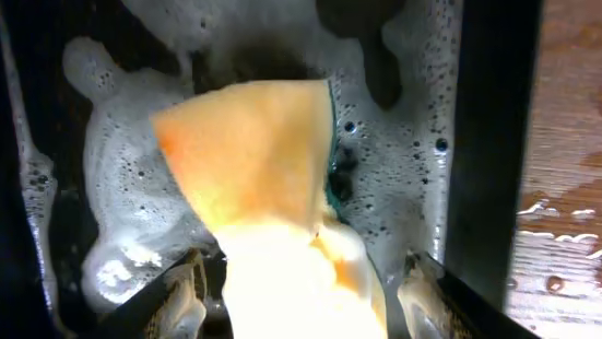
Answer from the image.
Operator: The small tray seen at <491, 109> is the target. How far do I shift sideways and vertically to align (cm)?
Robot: 6.6 to the right / 2.7 up
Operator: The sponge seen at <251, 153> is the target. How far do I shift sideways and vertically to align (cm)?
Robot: 1.3 to the left / 2.9 up
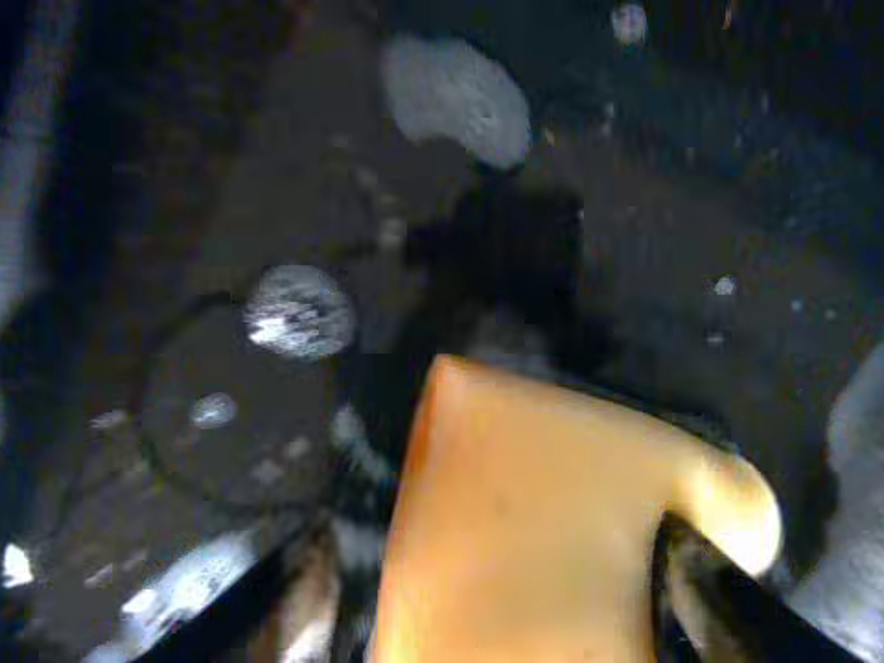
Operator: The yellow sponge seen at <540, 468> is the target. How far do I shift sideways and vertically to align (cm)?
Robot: 0.7 to the right / 1.8 up
